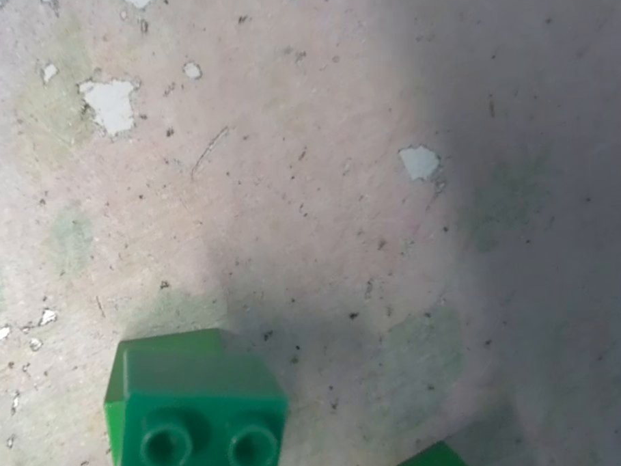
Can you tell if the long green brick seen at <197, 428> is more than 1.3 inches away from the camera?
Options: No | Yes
Yes
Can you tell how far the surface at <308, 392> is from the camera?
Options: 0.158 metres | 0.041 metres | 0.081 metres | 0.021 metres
0.158 metres
